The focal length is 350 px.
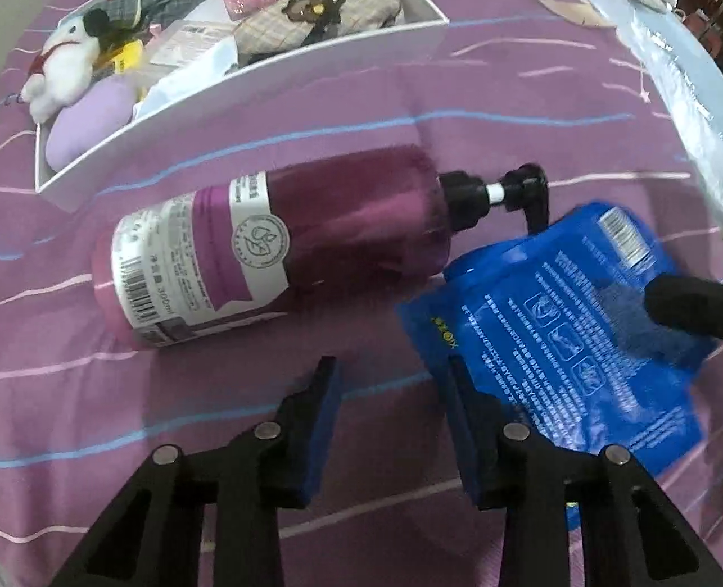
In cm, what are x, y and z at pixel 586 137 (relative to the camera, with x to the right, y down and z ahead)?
(13.8, -9.6, 16.5)

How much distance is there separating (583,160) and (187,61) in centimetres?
25.3

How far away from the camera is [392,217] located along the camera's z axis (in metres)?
0.11

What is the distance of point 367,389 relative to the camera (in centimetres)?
12.2

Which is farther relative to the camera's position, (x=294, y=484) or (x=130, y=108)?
(x=130, y=108)

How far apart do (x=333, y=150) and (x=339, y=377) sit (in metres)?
0.10

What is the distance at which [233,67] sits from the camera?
0.16 m

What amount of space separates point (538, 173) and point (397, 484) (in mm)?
130

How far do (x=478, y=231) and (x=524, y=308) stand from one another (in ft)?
0.13

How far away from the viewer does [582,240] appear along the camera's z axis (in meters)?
0.12

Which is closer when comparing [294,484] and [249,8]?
[294,484]

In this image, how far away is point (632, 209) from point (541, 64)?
12.8cm

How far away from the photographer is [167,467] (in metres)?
0.07

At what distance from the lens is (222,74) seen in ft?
0.51

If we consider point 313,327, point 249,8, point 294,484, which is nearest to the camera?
point 294,484

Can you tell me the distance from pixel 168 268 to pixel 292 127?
98 mm

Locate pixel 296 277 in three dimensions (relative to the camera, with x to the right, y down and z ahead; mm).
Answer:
(-21, -5, 110)

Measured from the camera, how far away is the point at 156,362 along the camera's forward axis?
0.416 ft

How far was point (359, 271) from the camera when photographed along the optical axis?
0.12 m

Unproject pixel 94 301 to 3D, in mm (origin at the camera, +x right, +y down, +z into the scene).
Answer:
(-128, 6, 129)

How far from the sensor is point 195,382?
0.12 metres

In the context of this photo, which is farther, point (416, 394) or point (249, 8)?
point (249, 8)

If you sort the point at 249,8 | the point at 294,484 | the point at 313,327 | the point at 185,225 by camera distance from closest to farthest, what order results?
1. the point at 294,484
2. the point at 185,225
3. the point at 313,327
4. the point at 249,8
